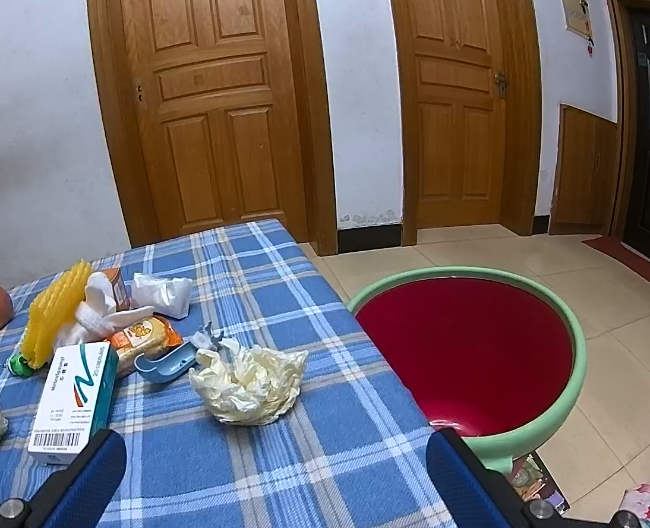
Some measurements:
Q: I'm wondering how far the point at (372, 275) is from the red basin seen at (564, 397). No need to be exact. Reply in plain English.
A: roughly 138 cm
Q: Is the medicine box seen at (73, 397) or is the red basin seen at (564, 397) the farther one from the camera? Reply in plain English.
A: The red basin is the more distant one.
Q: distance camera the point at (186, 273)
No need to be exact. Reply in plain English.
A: 40 cm from the camera.
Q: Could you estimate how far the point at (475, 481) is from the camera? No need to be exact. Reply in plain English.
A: Around 7 cm.
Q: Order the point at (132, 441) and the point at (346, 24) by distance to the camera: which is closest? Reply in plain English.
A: The closer one is the point at (132, 441).
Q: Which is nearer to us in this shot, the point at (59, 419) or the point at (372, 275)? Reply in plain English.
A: The point at (59, 419), it seems.
